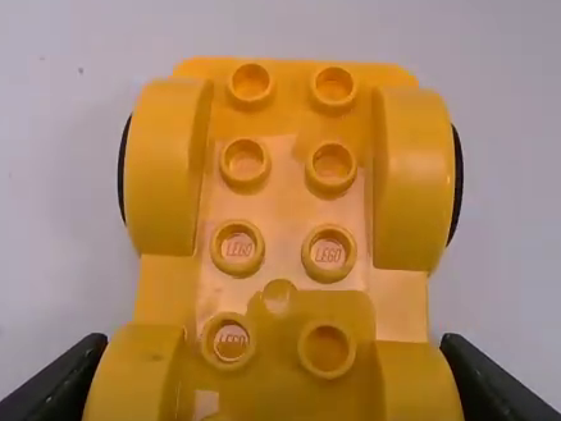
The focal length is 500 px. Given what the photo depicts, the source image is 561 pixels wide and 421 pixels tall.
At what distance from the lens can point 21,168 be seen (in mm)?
115

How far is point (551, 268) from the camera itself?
10.8cm

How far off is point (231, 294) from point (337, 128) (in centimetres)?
3.6

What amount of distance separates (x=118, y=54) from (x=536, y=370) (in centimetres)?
11.8

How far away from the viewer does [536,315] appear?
0.346ft

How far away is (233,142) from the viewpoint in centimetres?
8.7

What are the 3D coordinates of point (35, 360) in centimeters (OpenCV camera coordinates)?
(-5.1, 3.1, 10.4)

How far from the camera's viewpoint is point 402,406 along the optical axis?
2.78 inches

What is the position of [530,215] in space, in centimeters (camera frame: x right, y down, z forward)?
(5.5, 0.1, 11.1)

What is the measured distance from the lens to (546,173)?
0.114 meters

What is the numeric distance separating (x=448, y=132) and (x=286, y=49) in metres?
0.055

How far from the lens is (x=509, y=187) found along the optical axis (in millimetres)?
113

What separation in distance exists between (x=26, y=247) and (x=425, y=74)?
10.1cm

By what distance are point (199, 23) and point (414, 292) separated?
8.5 cm

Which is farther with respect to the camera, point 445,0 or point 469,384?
point 445,0

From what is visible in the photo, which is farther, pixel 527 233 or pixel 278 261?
pixel 527 233

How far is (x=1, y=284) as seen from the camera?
0.355 feet

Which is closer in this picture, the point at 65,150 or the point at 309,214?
the point at 309,214

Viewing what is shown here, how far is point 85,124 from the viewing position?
0.387ft

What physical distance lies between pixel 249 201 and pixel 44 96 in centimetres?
6.7

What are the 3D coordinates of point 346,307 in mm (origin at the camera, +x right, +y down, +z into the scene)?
(11, 16, 85)
